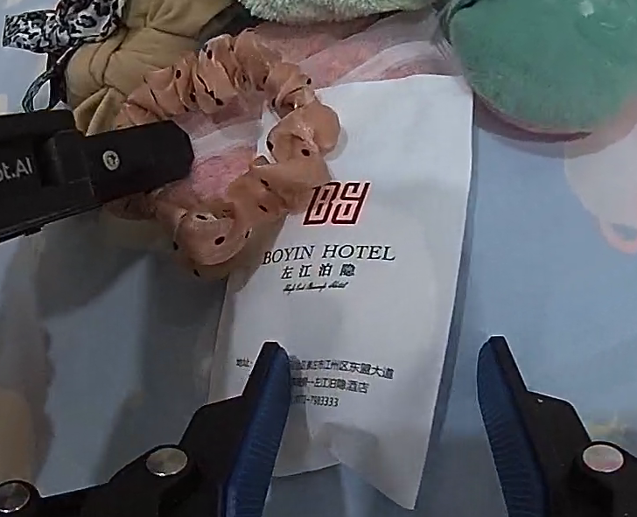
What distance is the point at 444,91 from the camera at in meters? ~0.146 m
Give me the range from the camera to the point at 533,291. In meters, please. ~0.125 m
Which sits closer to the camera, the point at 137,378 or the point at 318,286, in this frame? the point at 318,286
